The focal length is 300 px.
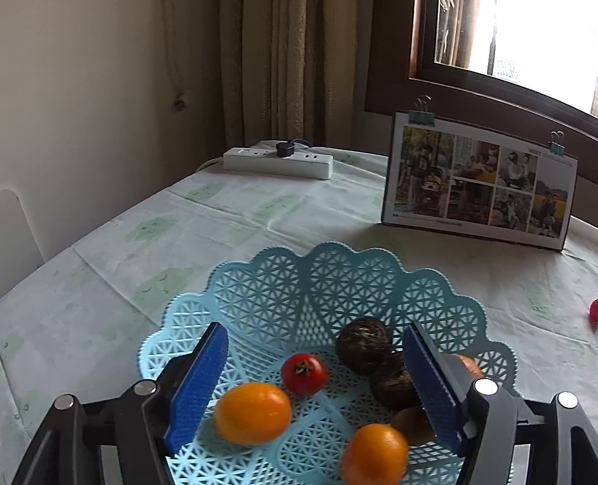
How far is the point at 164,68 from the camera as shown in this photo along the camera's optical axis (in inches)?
24.49

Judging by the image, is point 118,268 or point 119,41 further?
point 119,41

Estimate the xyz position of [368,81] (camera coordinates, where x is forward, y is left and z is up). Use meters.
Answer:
(0.747, -0.189, 0.451)

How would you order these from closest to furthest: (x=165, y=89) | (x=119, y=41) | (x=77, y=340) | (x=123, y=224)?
1. (x=77, y=340)
2. (x=123, y=224)
3. (x=119, y=41)
4. (x=165, y=89)

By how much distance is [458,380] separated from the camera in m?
0.072

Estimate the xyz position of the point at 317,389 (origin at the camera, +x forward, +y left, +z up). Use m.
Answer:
(0.172, -0.011, -0.091)

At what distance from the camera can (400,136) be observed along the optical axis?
33.6 centimetres

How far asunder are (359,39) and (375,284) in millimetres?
743

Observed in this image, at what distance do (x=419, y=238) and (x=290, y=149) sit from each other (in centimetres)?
26.1

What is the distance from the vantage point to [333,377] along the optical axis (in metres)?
0.192

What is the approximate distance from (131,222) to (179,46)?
553 mm

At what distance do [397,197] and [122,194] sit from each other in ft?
2.091

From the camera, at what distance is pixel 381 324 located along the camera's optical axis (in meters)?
0.202

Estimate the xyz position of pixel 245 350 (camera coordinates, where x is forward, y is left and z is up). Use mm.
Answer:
(202, 38, -76)

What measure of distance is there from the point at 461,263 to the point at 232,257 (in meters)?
0.251

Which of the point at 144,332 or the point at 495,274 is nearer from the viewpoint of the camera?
the point at 144,332

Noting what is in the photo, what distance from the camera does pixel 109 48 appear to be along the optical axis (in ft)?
1.552

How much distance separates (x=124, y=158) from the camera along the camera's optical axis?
24.74 inches

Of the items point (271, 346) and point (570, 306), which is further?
point (570, 306)

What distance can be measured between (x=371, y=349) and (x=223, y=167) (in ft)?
1.406

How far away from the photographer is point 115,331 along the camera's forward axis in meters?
0.217

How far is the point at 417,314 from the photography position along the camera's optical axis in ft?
0.677

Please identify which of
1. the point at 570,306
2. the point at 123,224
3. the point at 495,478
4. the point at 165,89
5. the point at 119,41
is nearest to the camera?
the point at 495,478
